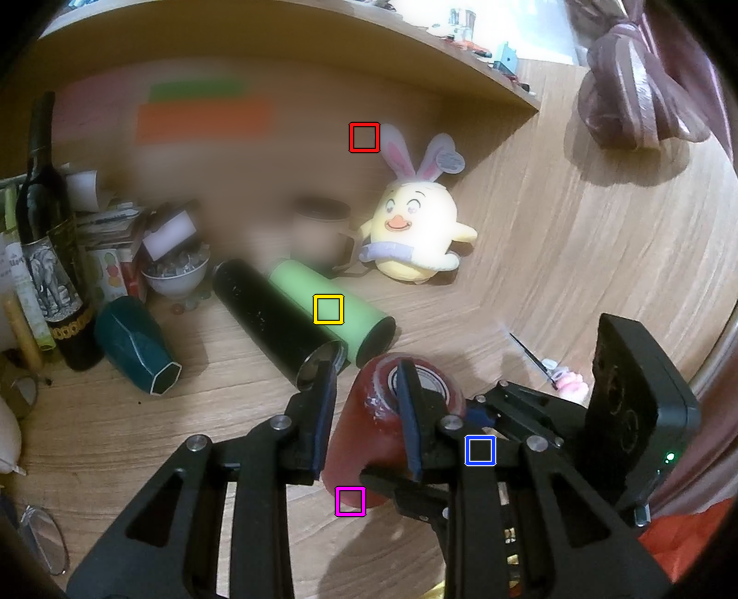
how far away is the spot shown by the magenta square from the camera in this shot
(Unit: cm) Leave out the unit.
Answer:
15.5
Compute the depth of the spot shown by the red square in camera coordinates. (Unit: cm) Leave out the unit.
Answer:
43.8
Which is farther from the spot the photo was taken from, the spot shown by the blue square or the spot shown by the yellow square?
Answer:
spot shown by the yellow square
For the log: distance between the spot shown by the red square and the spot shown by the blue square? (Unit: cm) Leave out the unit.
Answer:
49.7
